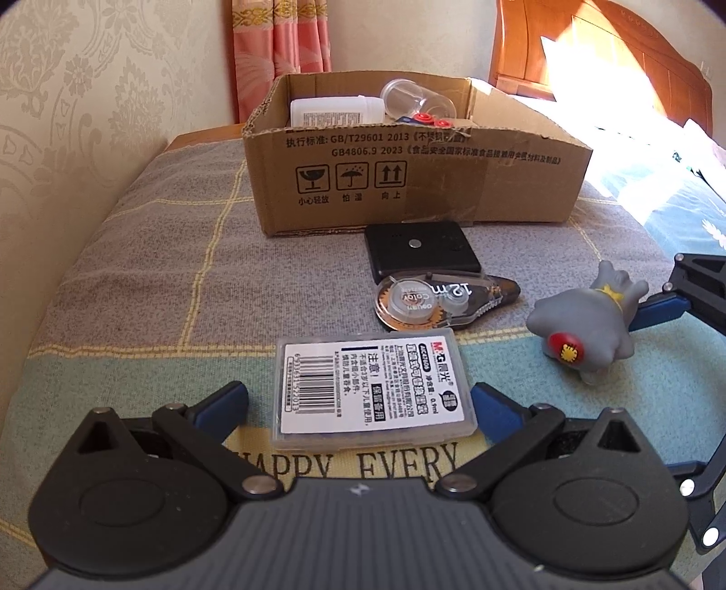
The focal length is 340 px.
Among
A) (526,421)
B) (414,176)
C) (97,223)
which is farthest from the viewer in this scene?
(97,223)

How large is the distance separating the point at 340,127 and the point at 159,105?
0.374 metres

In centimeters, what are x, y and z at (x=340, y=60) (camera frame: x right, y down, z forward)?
(-7.1, -97.2, 108.8)

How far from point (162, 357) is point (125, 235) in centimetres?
13.2

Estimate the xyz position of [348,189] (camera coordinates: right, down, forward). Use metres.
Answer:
(-0.006, -0.072, 0.206)

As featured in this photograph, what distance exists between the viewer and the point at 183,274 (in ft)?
0.651

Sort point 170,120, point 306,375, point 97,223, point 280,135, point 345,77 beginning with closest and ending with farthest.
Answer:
point 306,375
point 280,135
point 97,223
point 345,77
point 170,120

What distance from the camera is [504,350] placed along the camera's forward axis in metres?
0.168

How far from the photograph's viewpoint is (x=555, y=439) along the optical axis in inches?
3.19

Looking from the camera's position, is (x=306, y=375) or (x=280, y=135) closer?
(x=306, y=375)

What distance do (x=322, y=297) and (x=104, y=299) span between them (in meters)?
0.154

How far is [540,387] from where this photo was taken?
15.3cm

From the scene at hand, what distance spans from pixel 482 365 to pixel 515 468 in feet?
0.336

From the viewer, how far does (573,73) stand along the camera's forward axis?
0.904 m

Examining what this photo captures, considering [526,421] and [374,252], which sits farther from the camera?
[374,252]

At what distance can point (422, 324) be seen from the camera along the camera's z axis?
171 mm

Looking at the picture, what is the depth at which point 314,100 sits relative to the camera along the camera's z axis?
0.853 feet

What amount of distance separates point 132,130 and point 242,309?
0.316 meters

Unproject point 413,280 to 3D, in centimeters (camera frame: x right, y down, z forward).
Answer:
(3.0, -1.4, 18.6)

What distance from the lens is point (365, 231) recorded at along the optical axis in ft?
0.732

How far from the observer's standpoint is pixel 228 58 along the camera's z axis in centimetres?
62.5

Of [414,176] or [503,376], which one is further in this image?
[414,176]
